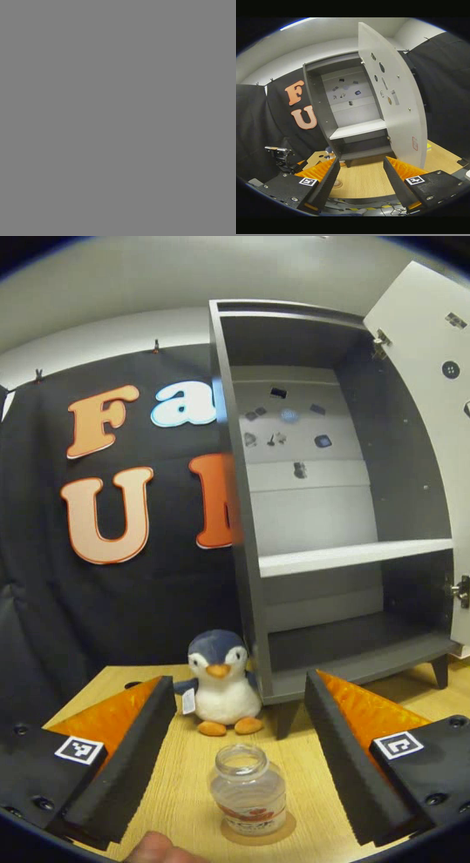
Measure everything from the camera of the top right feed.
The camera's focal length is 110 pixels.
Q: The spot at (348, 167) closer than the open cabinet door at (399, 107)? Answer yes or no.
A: no
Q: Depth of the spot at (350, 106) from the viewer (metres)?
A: 0.914
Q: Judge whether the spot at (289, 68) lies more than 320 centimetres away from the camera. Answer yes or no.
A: no
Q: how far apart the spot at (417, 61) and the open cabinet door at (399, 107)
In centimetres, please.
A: 126.7
